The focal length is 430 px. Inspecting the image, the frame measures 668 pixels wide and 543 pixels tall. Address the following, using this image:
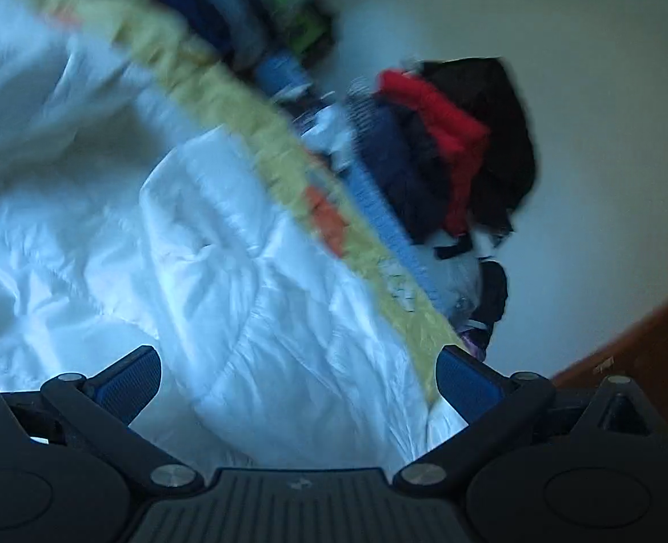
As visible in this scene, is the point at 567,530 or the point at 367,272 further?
the point at 367,272

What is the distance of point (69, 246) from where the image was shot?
0.186m

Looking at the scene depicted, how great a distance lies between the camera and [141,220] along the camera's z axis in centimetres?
24.3

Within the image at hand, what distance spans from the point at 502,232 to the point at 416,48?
1.162 m

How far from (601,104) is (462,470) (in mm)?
2411

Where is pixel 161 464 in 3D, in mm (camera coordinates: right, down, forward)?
(-28, 33, 63)

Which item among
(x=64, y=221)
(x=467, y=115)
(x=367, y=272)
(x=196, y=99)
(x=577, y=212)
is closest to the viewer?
(x=64, y=221)

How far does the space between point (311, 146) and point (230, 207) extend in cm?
47.3

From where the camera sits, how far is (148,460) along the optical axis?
6.4cm

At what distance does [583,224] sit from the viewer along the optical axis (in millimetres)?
1907

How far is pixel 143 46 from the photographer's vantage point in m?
0.333

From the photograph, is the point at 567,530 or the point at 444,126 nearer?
the point at 567,530

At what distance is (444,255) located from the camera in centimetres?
176.5

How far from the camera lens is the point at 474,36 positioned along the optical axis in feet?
6.717

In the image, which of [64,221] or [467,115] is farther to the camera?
[467,115]

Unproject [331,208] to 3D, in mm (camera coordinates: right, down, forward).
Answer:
(-3, -86, 589)

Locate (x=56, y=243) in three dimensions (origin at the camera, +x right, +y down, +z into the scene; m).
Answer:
(-0.136, -0.012, 0.180)

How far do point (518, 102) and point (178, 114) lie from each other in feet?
5.725

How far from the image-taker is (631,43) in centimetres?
169.5

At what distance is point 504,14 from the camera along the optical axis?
6.444 ft

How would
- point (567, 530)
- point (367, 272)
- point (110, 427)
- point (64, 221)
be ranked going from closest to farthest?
point (567, 530) → point (110, 427) → point (64, 221) → point (367, 272)

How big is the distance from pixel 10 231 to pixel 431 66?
191.1 cm

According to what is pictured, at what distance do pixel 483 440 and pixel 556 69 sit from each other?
2427mm
